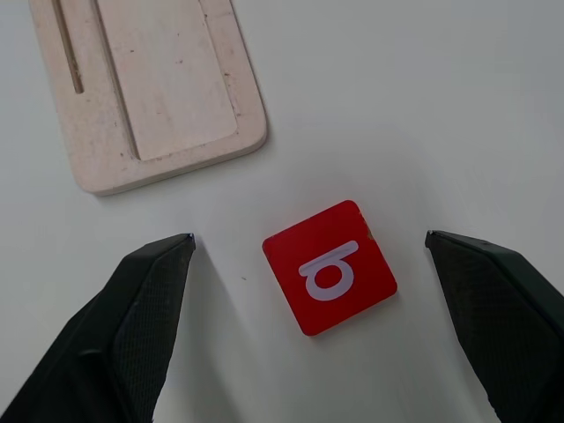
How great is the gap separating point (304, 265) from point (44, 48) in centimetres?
11.3

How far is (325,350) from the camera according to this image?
109mm

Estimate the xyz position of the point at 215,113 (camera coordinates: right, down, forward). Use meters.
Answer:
(-0.021, -0.032, 0.118)

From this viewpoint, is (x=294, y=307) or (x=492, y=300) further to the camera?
(x=294, y=307)

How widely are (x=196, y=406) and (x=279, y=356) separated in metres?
0.029

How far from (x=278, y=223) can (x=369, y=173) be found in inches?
1.37

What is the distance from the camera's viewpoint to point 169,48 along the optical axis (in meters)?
0.120

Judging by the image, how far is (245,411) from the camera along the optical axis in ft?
0.348

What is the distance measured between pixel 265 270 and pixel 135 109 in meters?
0.069

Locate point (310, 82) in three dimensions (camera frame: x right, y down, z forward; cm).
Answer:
(1.2, -4.4, 12.1)

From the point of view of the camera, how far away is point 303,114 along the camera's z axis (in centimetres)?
12.0

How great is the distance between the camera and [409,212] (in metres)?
0.115

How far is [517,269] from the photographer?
0.229 feet

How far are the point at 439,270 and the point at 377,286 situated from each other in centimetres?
1.8

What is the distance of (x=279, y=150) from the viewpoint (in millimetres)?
118

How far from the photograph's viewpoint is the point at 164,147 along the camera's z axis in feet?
0.381

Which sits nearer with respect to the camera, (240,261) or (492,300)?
(492,300)

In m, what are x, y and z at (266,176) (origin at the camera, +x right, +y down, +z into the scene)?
(-0.003, -0.011, 0.117)

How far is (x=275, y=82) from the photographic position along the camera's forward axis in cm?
12.1

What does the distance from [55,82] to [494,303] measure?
5.63 inches
